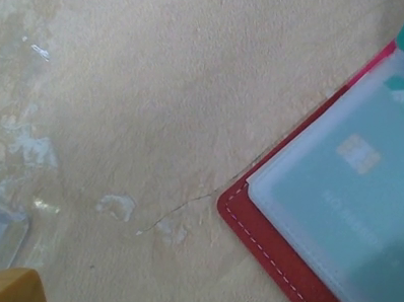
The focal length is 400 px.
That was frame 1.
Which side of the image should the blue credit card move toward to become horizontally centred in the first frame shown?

Left

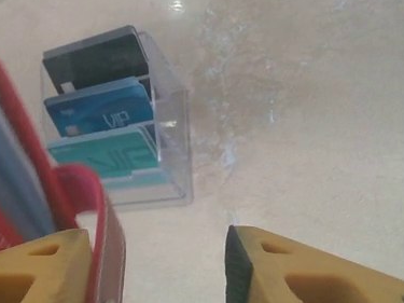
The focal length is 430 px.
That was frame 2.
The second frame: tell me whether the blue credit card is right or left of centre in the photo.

Left

